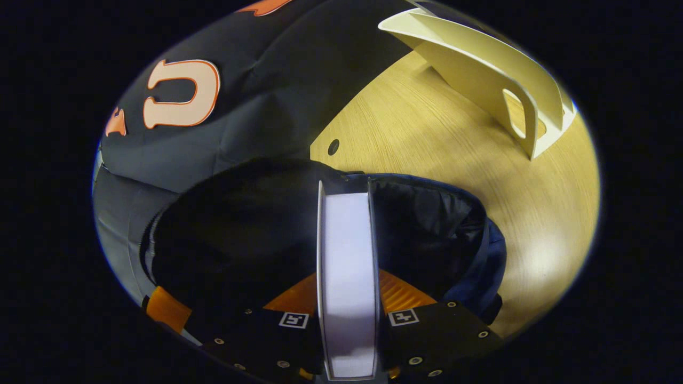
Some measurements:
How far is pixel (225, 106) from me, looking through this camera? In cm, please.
32.5 centimetres.
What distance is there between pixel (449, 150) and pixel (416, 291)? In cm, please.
23.0 centimetres.
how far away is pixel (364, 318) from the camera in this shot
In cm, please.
8.4 centimetres.
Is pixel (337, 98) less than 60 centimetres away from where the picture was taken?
Yes.
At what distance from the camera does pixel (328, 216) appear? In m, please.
0.132 metres.
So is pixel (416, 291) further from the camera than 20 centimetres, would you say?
No.
